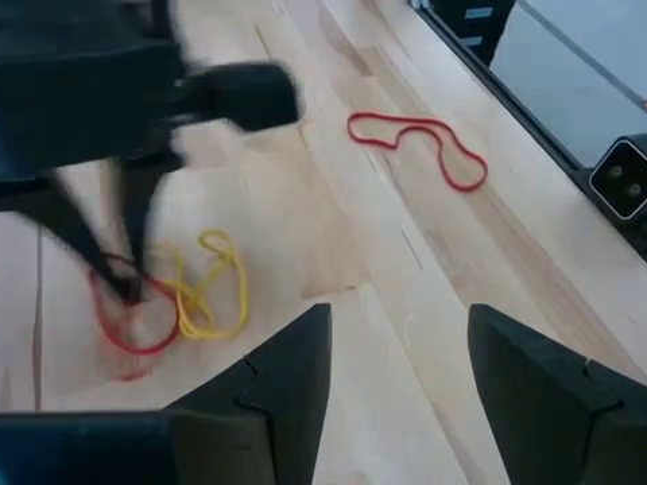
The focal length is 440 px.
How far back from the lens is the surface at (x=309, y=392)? 79 millimeters.
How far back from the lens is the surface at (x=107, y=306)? 244 millimeters.
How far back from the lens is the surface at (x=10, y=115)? 121 millimeters.
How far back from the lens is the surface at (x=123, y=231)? 202 millimeters.
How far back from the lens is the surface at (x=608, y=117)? 1789 millimeters.
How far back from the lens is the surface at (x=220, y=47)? 404 millimeters.
